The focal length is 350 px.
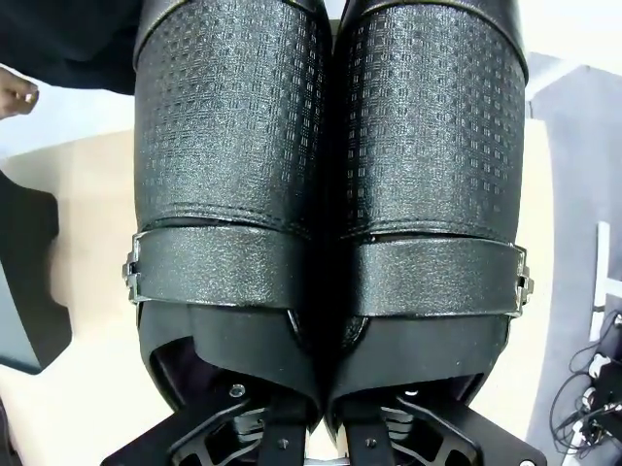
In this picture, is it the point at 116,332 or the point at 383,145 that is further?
the point at 116,332

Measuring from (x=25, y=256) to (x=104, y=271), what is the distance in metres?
0.086

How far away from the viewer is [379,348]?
8.9cm

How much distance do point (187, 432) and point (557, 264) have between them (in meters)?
1.341

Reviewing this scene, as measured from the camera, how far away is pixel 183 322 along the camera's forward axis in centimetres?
9.1

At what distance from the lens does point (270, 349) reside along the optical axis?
0.298 feet

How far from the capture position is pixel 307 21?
0.310ft

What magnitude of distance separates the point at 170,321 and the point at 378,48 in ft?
0.330

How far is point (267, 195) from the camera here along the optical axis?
0.305 feet

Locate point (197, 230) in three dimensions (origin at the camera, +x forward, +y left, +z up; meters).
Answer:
(0.089, 0.030, 0.002)

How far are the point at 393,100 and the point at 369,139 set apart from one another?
0.013m

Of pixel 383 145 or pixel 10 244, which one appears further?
pixel 10 244

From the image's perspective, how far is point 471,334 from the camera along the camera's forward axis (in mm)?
87

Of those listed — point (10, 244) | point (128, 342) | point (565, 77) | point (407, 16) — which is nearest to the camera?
point (407, 16)

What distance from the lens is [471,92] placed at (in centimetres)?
8.7

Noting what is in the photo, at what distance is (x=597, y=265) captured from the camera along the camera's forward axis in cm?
104.2

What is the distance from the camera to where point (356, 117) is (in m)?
0.099

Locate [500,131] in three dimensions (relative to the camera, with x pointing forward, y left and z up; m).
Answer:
(0.091, -0.056, 0.032)

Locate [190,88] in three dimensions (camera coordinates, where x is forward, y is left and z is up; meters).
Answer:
(0.089, 0.034, 0.043)

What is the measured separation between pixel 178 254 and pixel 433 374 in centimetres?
7.6

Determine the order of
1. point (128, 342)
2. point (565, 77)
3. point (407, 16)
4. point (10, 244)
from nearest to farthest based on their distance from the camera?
point (407, 16), point (10, 244), point (128, 342), point (565, 77)

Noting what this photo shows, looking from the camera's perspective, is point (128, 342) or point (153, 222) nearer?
point (153, 222)
